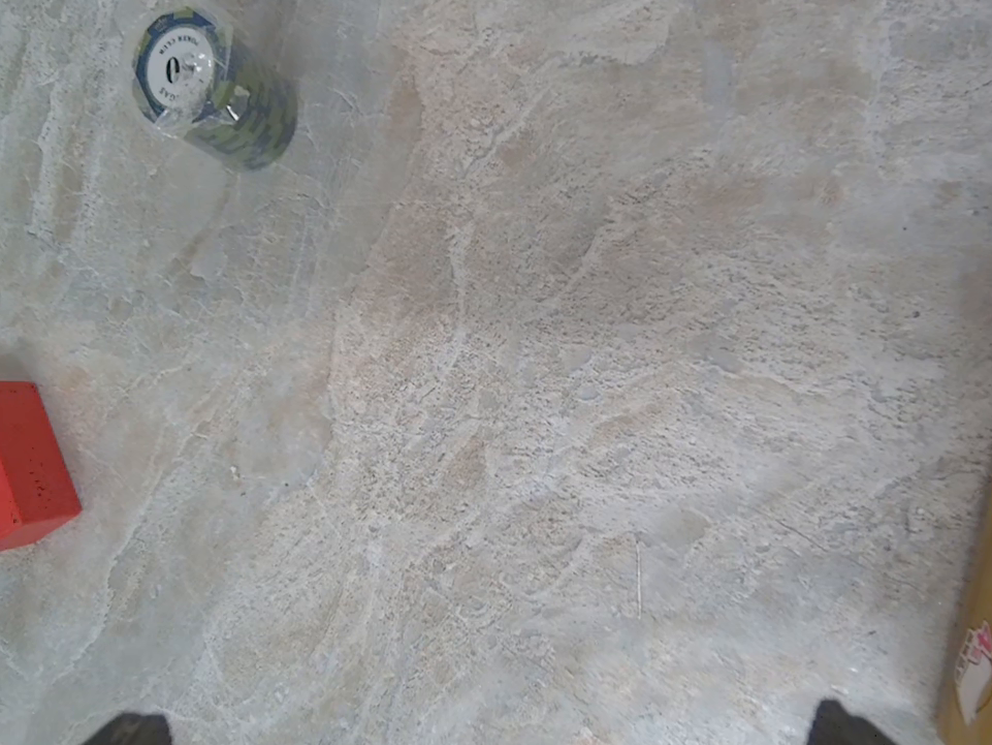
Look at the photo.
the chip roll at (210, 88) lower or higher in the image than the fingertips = higher
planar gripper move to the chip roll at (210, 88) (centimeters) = left: 9 / up: 6
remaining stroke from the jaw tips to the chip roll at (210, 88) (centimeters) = 18
